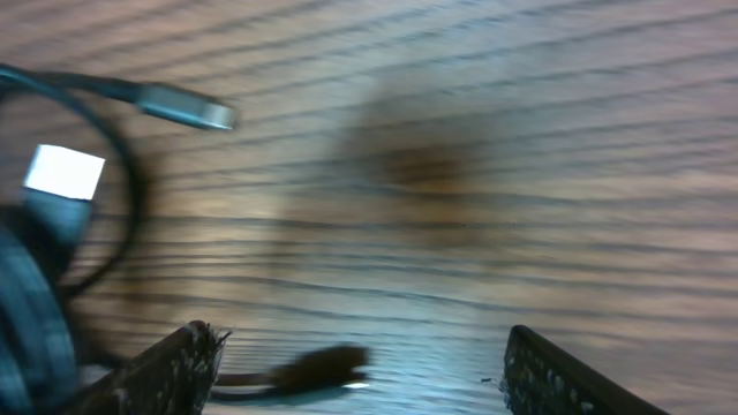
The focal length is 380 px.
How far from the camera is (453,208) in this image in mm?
118

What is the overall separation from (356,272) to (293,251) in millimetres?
23

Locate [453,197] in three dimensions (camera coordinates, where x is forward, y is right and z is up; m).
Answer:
(0.118, 0.028, 0.003)

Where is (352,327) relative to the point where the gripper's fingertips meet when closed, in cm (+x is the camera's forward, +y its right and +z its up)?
(3.6, -0.5, -0.8)

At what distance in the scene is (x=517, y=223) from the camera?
0.382ft

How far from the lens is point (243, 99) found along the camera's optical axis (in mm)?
122

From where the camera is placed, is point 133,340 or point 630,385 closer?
point 630,385

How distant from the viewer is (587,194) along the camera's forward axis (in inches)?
4.40

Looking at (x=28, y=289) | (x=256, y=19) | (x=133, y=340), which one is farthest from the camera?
(x=133, y=340)

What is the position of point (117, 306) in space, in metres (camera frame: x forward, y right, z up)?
(0.144, -0.097, -0.039)

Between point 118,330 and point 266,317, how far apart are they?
0.063m

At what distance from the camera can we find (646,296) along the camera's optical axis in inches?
4.50

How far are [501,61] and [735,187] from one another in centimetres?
7.5

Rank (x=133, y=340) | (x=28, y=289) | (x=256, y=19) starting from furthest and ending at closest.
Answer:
(x=133, y=340) → (x=256, y=19) → (x=28, y=289)

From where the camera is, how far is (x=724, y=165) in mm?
105

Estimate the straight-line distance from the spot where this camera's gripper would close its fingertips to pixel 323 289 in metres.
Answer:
0.038

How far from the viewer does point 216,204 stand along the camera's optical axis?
130 mm

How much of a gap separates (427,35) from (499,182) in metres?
0.049

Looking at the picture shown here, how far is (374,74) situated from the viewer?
115 millimetres

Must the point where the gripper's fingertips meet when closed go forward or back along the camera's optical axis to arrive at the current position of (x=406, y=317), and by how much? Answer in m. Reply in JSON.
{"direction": "forward", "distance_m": 0.032}

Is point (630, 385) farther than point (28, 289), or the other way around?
point (630, 385)

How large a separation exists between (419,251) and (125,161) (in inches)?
4.26

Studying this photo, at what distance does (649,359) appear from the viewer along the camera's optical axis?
11.8 cm

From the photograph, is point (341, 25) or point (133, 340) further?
point (133, 340)

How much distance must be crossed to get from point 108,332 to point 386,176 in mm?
127

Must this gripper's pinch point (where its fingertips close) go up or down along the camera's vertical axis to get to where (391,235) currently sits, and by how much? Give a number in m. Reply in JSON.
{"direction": "up", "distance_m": 0.025}

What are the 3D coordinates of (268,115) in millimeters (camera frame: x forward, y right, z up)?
(122, -32, 29)
